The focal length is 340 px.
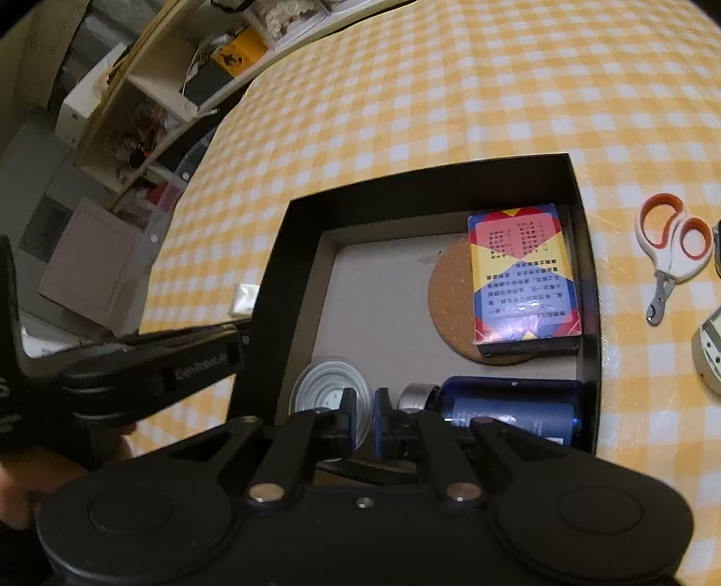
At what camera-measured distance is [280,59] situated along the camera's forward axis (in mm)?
557

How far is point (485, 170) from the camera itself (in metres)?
0.18

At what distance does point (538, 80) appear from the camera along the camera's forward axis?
0.24 meters

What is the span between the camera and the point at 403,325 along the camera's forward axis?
23.5 centimetres

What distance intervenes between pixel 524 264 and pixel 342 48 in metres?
0.49

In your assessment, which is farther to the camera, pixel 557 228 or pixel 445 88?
pixel 445 88

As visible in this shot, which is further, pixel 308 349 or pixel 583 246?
pixel 308 349

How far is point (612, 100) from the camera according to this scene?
19.1 cm

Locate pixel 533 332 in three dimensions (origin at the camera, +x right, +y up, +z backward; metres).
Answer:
(0.088, -0.011, -0.162)

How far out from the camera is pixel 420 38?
13.29 inches

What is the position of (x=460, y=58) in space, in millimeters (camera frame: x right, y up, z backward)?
(104, 287, -288)

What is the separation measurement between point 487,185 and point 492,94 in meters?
0.16

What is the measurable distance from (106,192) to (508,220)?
1.70 meters

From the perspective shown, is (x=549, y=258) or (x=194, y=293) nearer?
(x=549, y=258)

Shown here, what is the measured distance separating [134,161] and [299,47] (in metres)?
0.86

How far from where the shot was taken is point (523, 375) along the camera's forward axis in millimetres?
182

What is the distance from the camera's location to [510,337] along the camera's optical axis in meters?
0.17
